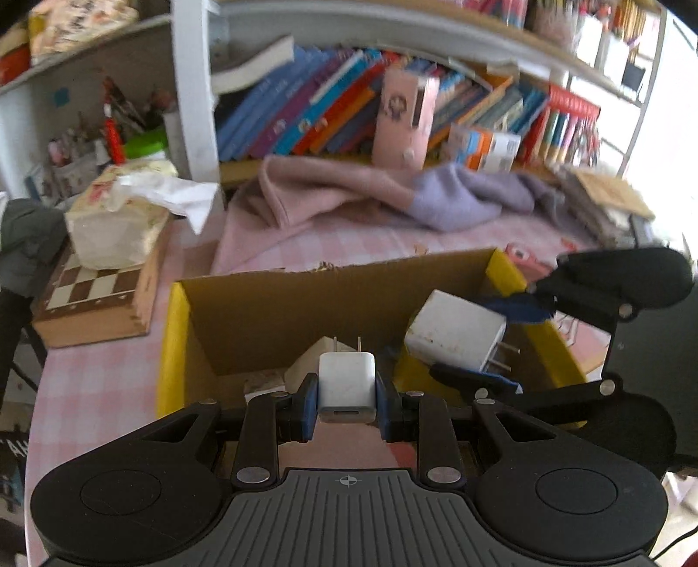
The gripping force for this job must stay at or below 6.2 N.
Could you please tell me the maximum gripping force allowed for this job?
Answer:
The maximum gripping force allowed is 6.2 N.
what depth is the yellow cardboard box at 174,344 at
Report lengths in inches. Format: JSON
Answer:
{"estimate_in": 6.3}
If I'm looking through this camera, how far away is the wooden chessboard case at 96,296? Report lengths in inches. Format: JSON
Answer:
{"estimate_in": 9.9}
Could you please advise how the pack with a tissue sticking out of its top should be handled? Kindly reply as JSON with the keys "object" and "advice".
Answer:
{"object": "tissue pack", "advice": "Grip the sides of the soft pack gently so it is not crushed, and avoid pulling on the loose tissue at the top."}
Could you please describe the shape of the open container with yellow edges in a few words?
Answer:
Rectangular, with an open top.
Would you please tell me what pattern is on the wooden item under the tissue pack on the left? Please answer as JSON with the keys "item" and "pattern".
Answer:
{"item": "wooden item under the tissue pack", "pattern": "checkerboard of light and dark squares"}
